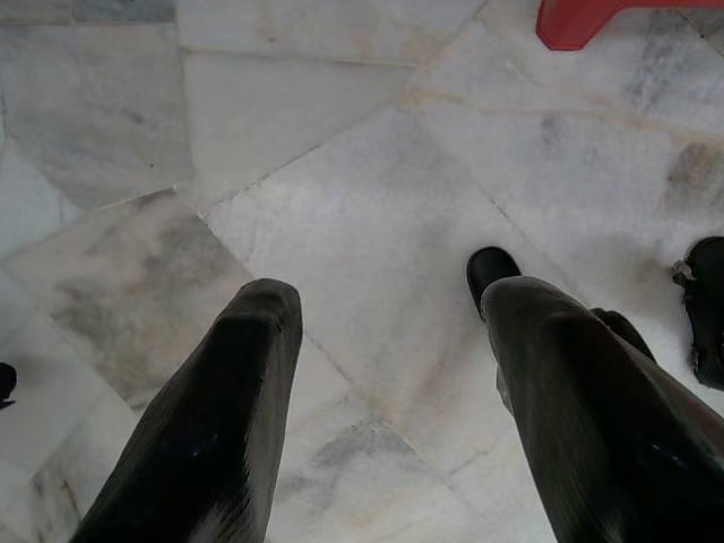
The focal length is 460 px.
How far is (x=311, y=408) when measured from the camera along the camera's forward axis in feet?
2.303

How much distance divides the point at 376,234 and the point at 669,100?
1.407 feet

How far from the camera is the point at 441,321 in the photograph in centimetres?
66.4

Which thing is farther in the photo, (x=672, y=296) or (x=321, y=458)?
(x=321, y=458)

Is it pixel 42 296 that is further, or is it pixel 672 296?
pixel 42 296

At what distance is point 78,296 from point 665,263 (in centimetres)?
88.4

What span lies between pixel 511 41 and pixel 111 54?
0.587 m

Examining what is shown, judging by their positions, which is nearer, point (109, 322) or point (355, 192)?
point (355, 192)

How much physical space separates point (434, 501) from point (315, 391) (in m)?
0.245

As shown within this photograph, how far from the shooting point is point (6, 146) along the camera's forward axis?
73.3 centimetres

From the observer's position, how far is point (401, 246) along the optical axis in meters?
0.661

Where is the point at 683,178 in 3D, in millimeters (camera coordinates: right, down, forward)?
(424, -127, 613)

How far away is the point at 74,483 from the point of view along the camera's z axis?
78.4 centimetres

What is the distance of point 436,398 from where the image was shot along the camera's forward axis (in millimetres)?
675

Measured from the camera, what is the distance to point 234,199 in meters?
0.683

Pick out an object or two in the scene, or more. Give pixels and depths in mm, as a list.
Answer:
- red stool [568, 20]: 548 mm
- marble floor [373, 180]: 656 mm

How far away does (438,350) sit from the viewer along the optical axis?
66.8 cm

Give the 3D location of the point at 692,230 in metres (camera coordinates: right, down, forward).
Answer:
(0.439, -0.058, 0.617)
